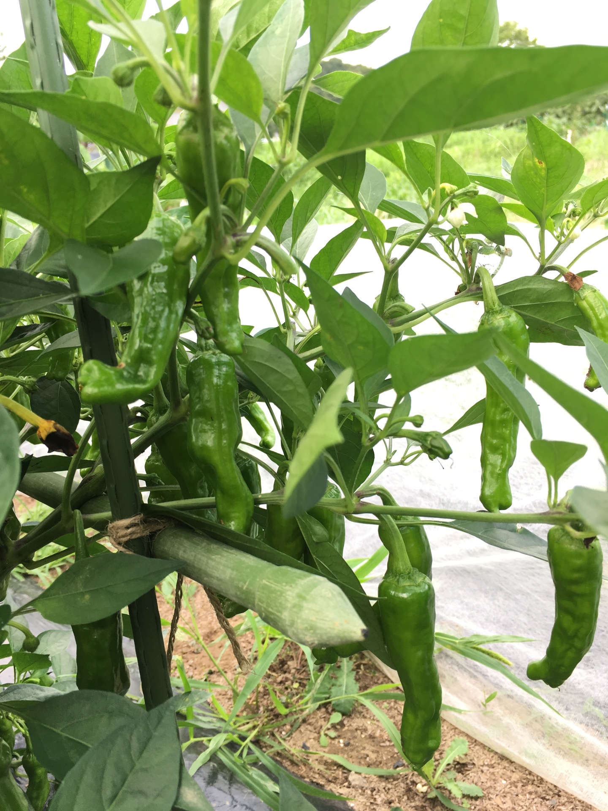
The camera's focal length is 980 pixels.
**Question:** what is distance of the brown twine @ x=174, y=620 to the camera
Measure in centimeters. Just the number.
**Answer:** 48.3

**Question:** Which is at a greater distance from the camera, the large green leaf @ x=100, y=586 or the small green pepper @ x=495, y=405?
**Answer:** small green pepper

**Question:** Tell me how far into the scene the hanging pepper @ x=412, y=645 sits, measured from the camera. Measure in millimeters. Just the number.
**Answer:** 434

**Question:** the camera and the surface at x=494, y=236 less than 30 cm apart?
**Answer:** No

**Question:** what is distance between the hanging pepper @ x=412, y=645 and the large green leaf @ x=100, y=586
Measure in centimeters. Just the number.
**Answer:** 14.2

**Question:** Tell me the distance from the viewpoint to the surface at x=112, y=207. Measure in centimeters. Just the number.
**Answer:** 34.7

